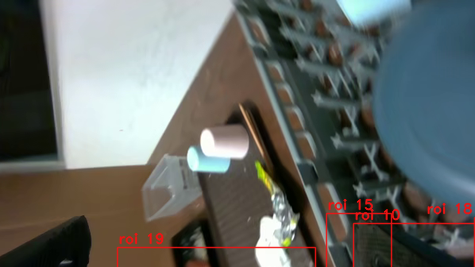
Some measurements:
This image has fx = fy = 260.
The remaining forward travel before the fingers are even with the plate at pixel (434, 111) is 104 millimetres.
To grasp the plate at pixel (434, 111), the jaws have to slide right.
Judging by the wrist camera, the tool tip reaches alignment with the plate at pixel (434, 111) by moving up.
